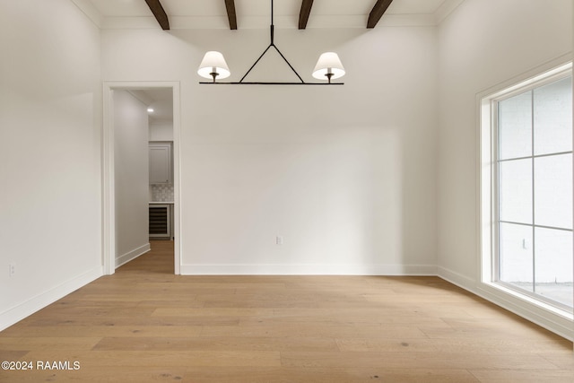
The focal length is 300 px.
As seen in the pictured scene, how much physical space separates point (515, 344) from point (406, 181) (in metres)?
2.22

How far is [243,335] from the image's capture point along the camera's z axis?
2.29 m

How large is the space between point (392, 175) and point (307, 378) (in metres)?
2.91

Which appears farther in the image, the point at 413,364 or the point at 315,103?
the point at 315,103

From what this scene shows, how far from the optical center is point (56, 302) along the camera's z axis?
3.00 metres

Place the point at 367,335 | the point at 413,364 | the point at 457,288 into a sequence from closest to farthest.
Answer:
the point at 413,364 < the point at 367,335 < the point at 457,288

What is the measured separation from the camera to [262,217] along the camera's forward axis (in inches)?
158

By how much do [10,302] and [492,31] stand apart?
516cm

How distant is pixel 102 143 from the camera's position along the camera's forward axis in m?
3.96

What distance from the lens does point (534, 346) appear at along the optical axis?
2.15m

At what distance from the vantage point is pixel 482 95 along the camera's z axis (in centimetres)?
315

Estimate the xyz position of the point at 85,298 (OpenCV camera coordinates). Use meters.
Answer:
(-2.13, 1.13, 3.13)

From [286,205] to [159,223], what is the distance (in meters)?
4.48

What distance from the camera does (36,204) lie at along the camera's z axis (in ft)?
9.27

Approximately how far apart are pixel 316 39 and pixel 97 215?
147 inches

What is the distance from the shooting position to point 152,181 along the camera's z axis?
7707 millimetres

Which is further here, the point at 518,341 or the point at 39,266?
the point at 39,266

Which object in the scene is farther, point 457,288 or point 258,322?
point 457,288

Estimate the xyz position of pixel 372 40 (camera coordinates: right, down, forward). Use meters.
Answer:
(1.16, -2.04, 4.01)

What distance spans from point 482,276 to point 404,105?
2.29m

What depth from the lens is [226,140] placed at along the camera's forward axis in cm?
400

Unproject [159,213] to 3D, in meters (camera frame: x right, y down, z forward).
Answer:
(-3.13, 0.55, 7.24)

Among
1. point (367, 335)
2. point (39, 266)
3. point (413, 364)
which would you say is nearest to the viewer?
point (413, 364)
